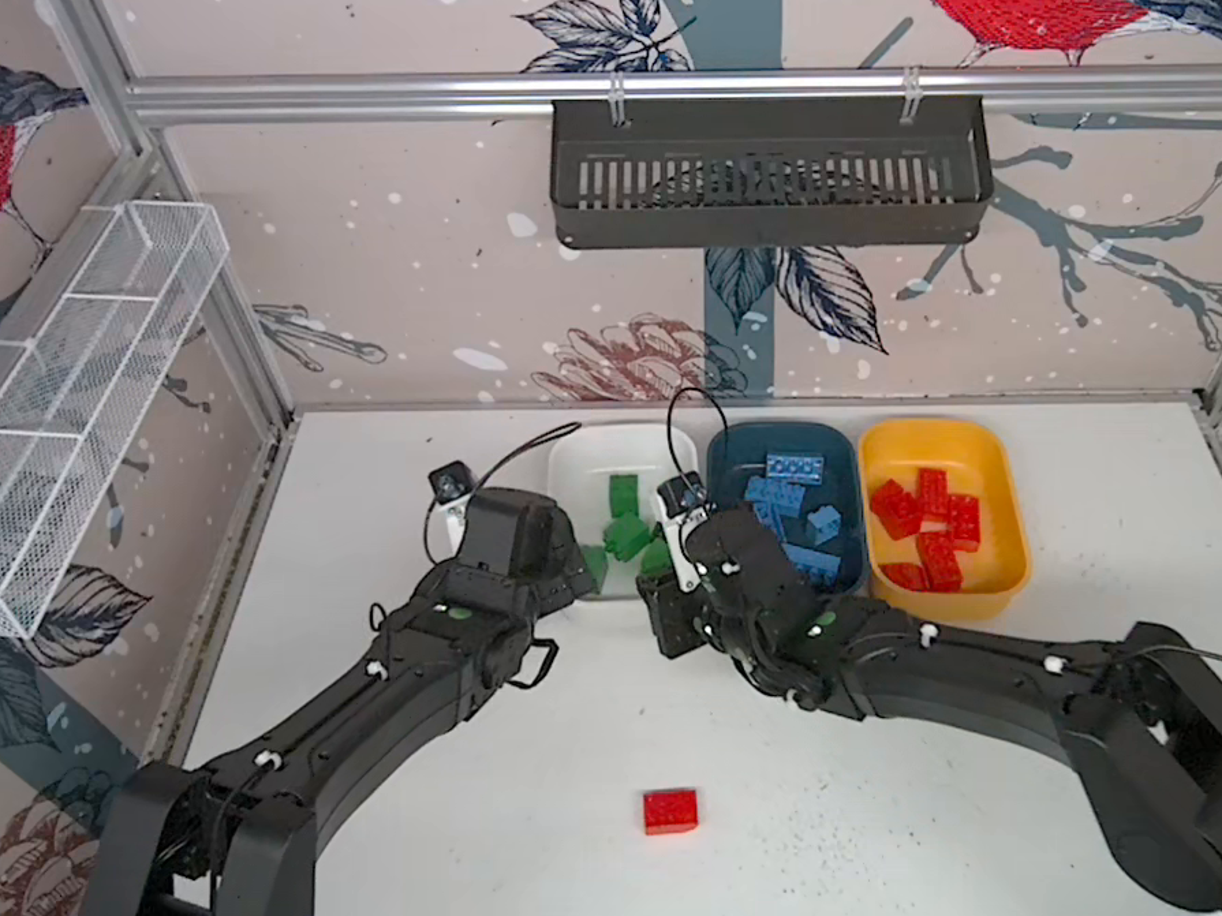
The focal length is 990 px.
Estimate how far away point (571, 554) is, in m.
0.847
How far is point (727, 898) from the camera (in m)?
0.856
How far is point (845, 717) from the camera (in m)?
0.692
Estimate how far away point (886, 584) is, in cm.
99.4
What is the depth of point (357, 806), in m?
0.535
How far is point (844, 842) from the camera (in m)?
0.885
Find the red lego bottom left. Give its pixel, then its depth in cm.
(668, 811), 89.3 cm
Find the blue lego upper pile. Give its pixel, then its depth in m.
(810, 470), 1.152 m
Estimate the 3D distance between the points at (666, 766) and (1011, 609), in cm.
38.6
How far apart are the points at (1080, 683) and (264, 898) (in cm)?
42.3
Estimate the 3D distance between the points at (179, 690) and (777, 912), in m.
0.663
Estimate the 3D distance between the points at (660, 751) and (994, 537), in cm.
43.9
